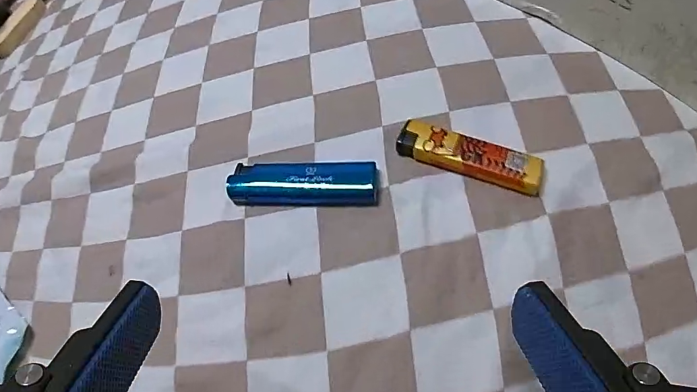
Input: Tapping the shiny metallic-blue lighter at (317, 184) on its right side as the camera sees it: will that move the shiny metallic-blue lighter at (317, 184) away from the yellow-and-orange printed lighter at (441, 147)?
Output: yes
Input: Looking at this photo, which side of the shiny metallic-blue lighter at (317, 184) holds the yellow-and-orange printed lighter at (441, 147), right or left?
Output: right
